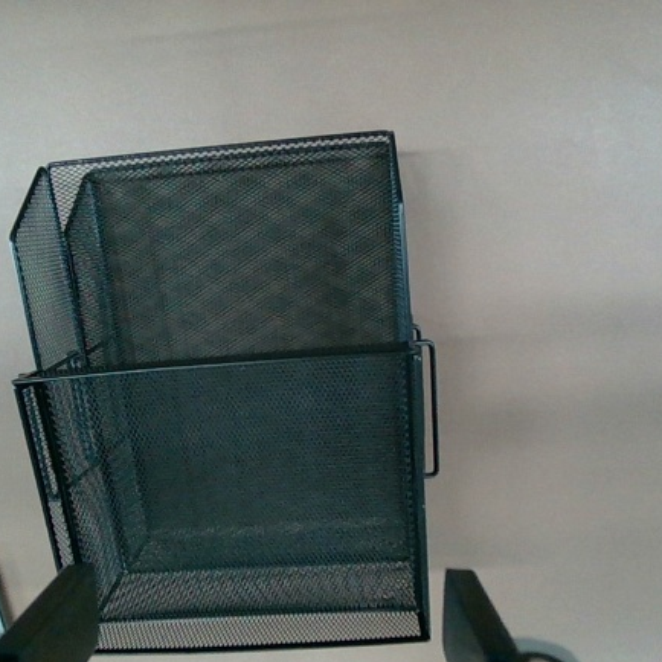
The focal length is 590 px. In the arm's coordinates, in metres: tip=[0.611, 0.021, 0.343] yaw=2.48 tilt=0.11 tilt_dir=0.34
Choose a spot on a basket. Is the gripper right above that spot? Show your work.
Basket: pixel (221, 400)
Where the gripper would land: (322, 353)
Error right in the image: about -0.088 m
Error up in the image: about -0.040 m
Image right, in the arm's axes = (cos(yaw), sin(yaw)) = (cos(2.48), sin(2.48)) = (-0.789, 0.614)
Image up, in the arm's axes = (-sin(yaw), cos(yaw)) = (-0.614, -0.789)
Move = error right * image right + error up * image up = -0.088 * (-0.789, 0.614) + (-0.040) * (-0.614, -0.789) = (0.094, -0.022) m
New position = tip + move = (0.611, 0.021) + (0.094, -0.022) = (0.705, -0.001) m
Length of the move = sqrt(0.094^2 + (-0.022)^2) = 0.097 m
Lined up (within 0.02 m)? 0.097 >= 0.02, so no
